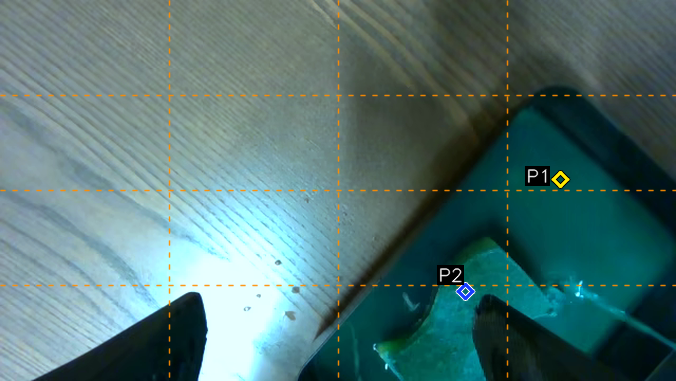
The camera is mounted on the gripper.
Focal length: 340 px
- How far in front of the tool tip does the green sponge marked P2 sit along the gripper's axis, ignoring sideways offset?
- 11.2 cm.
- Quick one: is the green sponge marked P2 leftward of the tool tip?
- No.
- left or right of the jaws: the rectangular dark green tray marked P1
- Right.
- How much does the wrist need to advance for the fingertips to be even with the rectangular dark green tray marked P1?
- 16.4 cm.
